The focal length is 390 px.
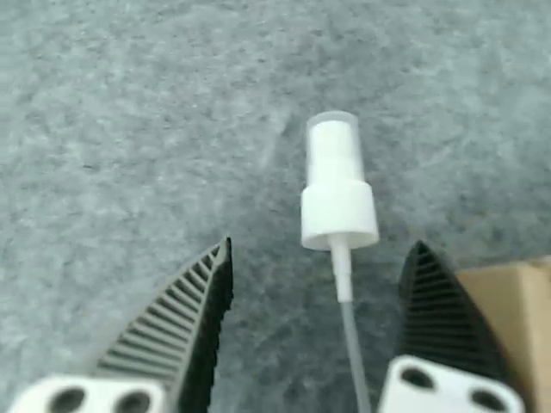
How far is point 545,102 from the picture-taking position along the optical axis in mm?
152

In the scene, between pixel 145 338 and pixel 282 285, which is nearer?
pixel 145 338

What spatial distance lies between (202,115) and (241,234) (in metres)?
0.052

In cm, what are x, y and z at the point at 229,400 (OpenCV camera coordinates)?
(-1.5, 6.4, 13.0)

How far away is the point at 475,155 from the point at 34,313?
17.2cm

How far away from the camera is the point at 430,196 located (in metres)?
0.144

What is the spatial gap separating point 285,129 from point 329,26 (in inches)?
1.99

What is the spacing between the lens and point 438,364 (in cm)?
8.1

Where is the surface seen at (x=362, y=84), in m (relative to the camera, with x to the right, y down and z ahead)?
(0.035, -0.050, 0.157)

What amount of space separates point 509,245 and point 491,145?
3.8 cm

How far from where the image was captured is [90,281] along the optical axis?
0.141 metres

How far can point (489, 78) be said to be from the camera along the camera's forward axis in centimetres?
15.5

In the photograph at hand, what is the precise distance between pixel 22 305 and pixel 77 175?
0.168ft

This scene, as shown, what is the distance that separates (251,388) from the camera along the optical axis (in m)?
0.130

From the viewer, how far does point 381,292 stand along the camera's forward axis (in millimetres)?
136

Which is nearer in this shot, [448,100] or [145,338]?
[145,338]

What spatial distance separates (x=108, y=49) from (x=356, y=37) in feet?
0.344

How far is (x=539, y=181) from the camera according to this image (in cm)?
14.4

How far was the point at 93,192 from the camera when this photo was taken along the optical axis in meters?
0.150

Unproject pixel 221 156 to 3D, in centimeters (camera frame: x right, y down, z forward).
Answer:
(-2.1, -2.1, 15.1)

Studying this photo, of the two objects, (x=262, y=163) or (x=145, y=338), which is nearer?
(x=145, y=338)
